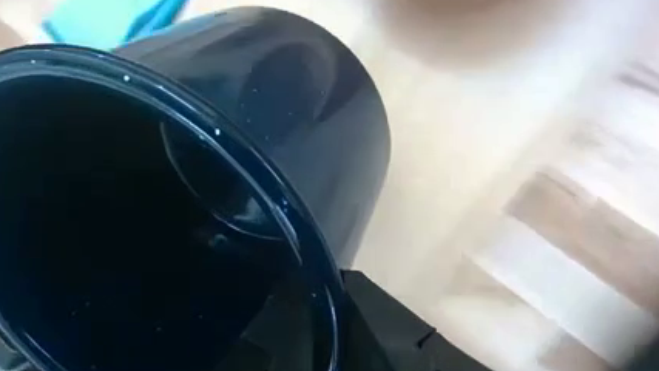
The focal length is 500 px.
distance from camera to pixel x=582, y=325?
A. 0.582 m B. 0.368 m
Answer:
B
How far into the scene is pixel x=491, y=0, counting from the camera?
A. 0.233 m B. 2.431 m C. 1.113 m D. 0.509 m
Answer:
A
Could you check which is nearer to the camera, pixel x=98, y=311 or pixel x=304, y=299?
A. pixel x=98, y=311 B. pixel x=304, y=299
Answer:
B
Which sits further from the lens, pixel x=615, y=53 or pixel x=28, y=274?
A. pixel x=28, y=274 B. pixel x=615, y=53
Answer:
B
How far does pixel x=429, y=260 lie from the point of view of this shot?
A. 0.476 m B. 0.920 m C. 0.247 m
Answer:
C
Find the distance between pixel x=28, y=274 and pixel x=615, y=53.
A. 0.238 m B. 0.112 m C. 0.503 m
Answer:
A
